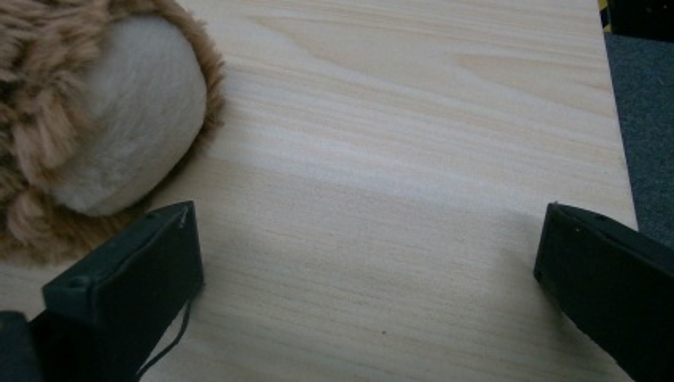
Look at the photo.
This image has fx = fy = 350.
1. the surface at (x=420, y=236) further than 20 centimeters from cam
Answer in JSON.
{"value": false}
2. What's the range from the camera to the surface at (x=619, y=51), in centimeters? Answer in JSON.
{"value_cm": 103.2}
3. How far back from the lens is the surface at (x=420, y=263), in centimeters? Answer in JSON.
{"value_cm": 9.8}
